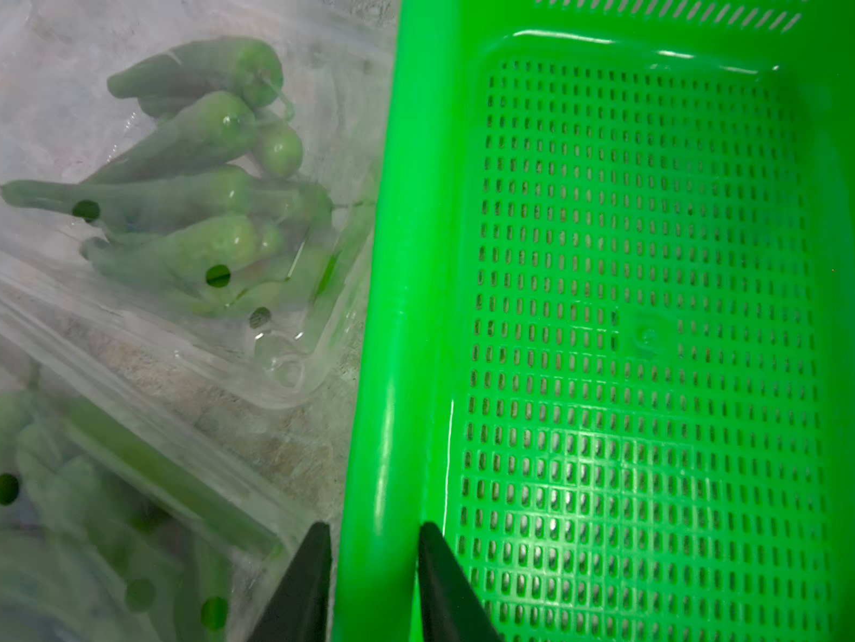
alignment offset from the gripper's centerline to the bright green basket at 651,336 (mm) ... right: 134 / up: 6
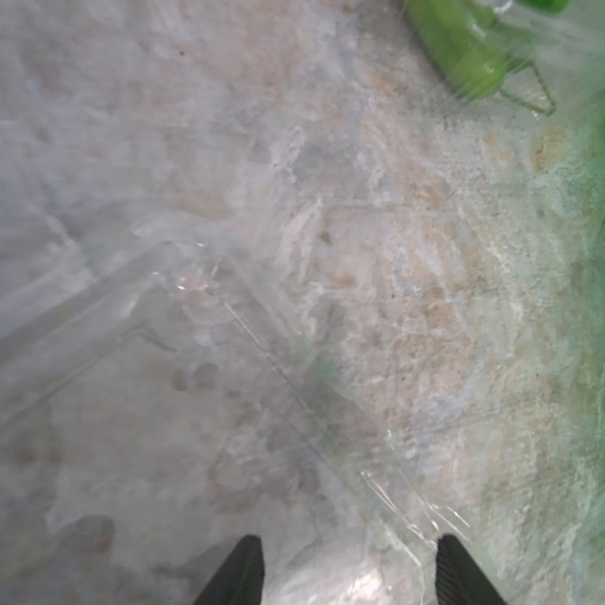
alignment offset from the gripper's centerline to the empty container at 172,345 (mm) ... left: 54 / up: 35
